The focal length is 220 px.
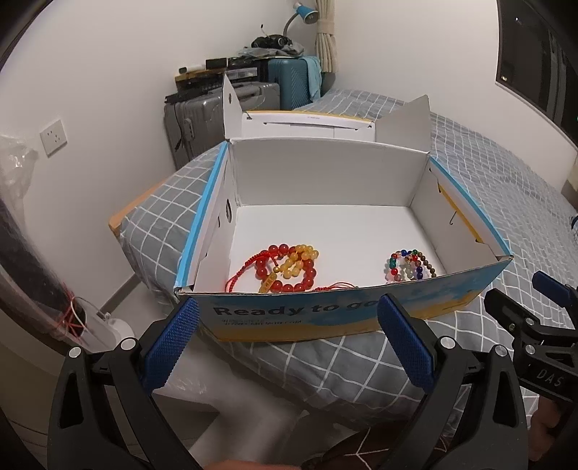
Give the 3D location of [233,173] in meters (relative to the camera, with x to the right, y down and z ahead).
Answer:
(-0.080, -0.096, 0.317)

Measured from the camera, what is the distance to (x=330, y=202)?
0.37 metres

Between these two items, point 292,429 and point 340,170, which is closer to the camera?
point 340,170

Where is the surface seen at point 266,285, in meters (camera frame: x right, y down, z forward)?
(-0.024, 0.055, 0.253)

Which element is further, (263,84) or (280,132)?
(263,84)

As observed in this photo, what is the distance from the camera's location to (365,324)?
0.656ft

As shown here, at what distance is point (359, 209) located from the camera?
37.1 cm

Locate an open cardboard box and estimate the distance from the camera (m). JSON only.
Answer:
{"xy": [325, 318], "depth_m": 0.174}

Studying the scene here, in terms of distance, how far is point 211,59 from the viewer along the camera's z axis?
24.54 inches

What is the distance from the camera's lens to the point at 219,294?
0.429 feet

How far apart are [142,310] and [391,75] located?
1.72m

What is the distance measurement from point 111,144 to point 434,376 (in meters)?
0.90

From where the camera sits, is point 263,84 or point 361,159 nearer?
point 361,159

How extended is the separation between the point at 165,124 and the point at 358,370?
938 mm

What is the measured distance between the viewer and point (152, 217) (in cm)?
34.8

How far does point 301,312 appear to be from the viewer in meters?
0.16

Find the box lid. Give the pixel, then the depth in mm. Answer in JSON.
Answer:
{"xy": [307, 123], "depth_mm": 489}

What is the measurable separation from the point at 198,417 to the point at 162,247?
51.3cm

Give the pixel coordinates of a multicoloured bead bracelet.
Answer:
(410,264)

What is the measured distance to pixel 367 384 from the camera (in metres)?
0.20

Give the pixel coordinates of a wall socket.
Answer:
(53, 137)
